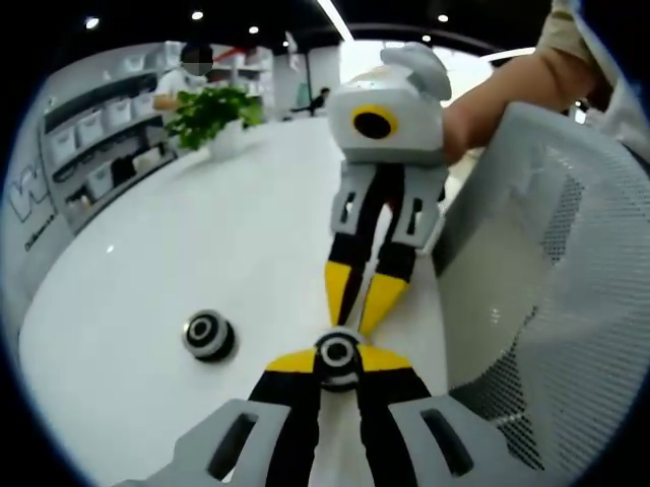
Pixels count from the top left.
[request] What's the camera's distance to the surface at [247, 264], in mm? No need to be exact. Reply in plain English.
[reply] About 218mm.
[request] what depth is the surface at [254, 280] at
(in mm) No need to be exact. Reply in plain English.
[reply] 199mm or so.
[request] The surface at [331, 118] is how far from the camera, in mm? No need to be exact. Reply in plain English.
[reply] 115mm or so.
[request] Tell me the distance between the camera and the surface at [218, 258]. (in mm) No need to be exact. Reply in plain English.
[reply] Looks like 229mm.
